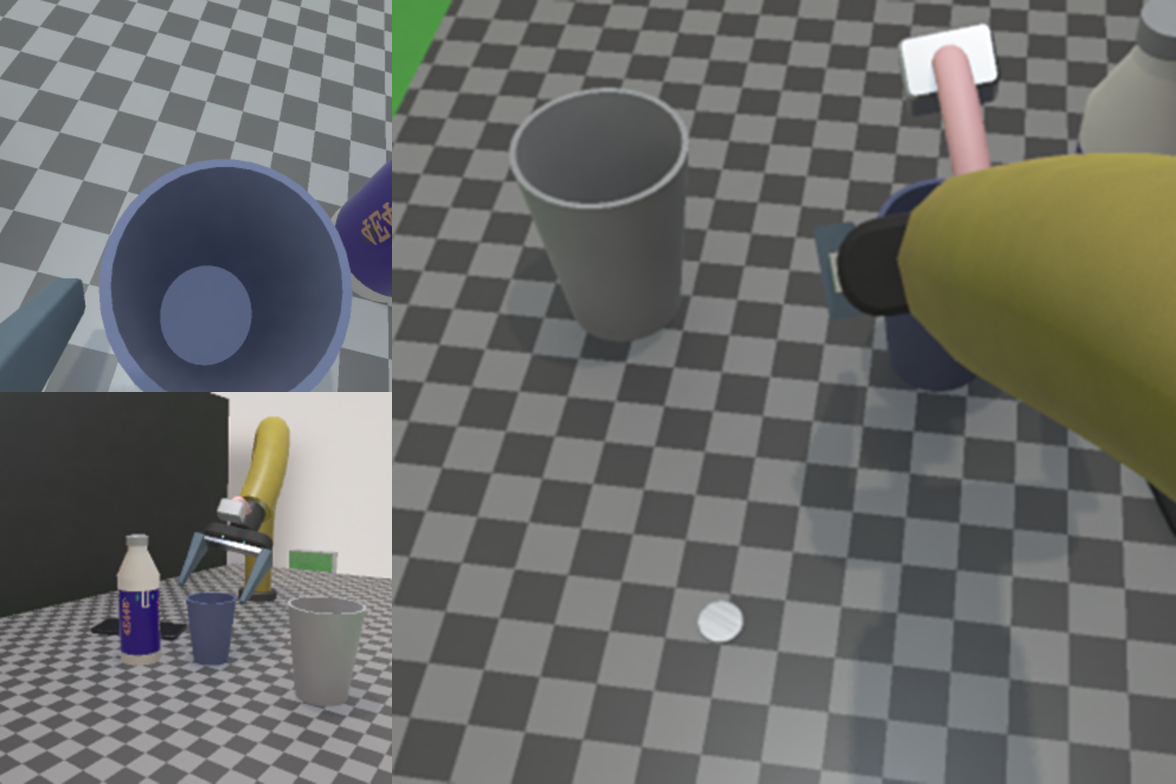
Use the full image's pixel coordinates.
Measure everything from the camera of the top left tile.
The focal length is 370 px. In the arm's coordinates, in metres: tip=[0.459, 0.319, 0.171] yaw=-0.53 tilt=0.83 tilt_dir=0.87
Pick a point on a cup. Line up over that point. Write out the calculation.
Cup: pixel (225, 291)
Spot straight below the gripper: (215, 328)
Gap right in the picture ≈ 0.004 m
Gap up in the picture ≈ 0.017 m
Picture right, in the arm's axes = (cos(yaw), sin(yaw)) = (cos(-0.53), sin(-0.53)) = (0.863, -0.506)
Picture up, in the arm's axes = (-sin(yaw), cos(yaw)) = (0.506, 0.863)
Move = gap right * picture right + gap up * picture up = 0.004 * (0.863, -0.506) + 0.017 * (0.506, 0.863) = (0.012, 0.013) m
Target = tip + move = (0.459, 0.319) + (0.012, 0.013) = (0.471, 0.332) m
Length of the move = sqrt(0.012^2 + 0.013^2) = 0.018 m
Lined up before moving (within 0.02 m)? 0.018 < 0.02, so yes
